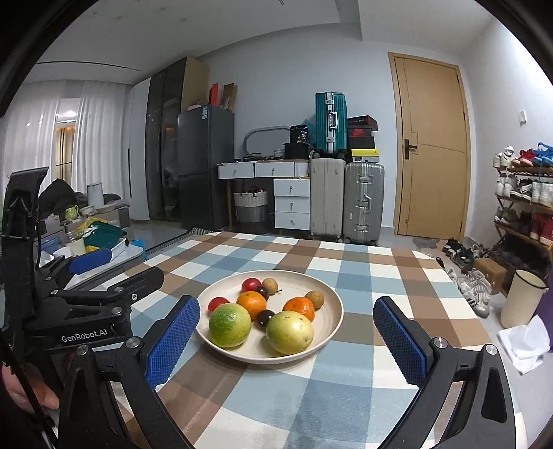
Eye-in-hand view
In this picture, how far from the camera is point 171,171 in metres? Answer: roughly 2.75 m
How much distance separates the camera from point 363,97 in metres? Answer: roughly 2.05 m
i need the depth for point 432,311
Report lengths in metres. Answer: roughly 0.27 m
